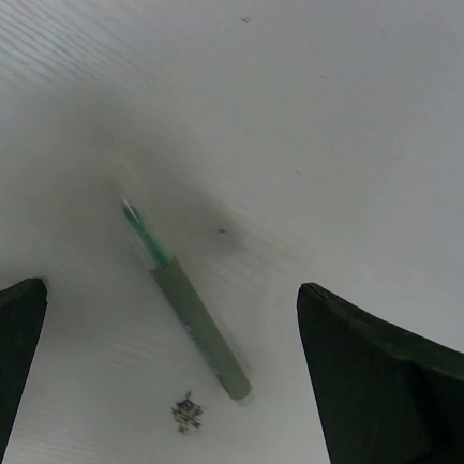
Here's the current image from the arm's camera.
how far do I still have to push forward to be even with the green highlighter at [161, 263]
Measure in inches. 0.5 in.
